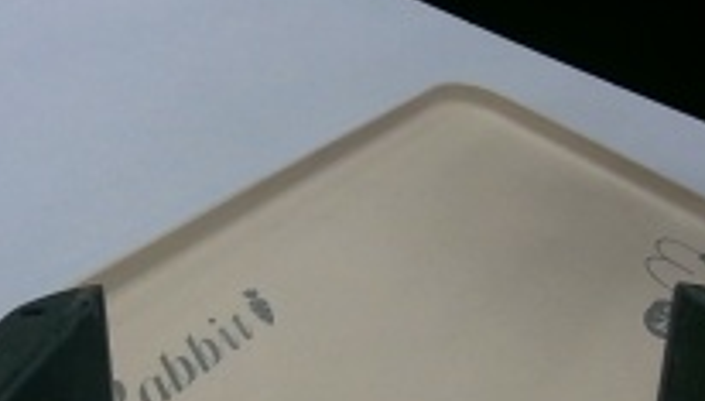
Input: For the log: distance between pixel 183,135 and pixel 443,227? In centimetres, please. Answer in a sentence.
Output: Pixel 183,135 and pixel 443,227 are 14.4 centimeters apart.
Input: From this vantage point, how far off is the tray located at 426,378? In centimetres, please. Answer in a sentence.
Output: The z-distance from the camera to the tray located at 426,378 is 28.6 centimeters.
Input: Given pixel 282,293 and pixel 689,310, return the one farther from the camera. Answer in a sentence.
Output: Between pixel 282,293 and pixel 689,310, the more distant from the lens is pixel 282,293.
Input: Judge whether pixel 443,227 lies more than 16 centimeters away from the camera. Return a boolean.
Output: True
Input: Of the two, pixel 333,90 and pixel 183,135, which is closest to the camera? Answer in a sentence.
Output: Looking at pixel 333,90 and pixel 183,135, what sits nearer the lens is pixel 183,135.
